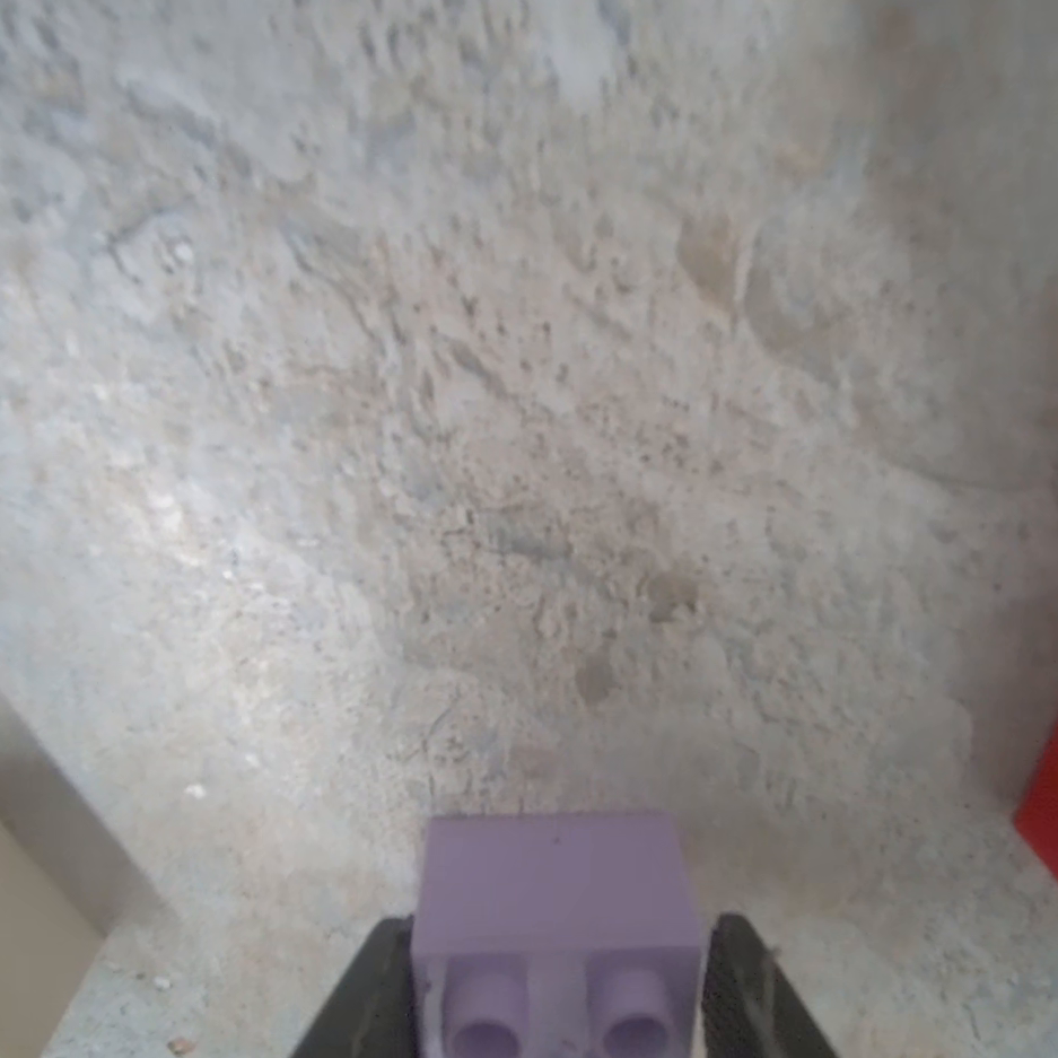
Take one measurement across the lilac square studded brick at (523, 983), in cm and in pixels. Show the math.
Physical size ≈ 3.1 cm
Edges: (416, 983), (698, 983)
Size in the image = 698 - 416 = 282 px
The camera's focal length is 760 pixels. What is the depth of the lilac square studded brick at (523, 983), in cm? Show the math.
Distance from the camera = focal length × physical size / size in the image = 760 × 3.1 / 282 = 8.4 cm
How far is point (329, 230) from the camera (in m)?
0.074
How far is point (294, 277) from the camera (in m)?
0.075
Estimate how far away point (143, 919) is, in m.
0.101
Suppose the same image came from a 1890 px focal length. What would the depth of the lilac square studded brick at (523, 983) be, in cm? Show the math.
Distance from the camera = focal length × physical size / size in the image = 1890 × 3.1 / 282 = 20.8 cm
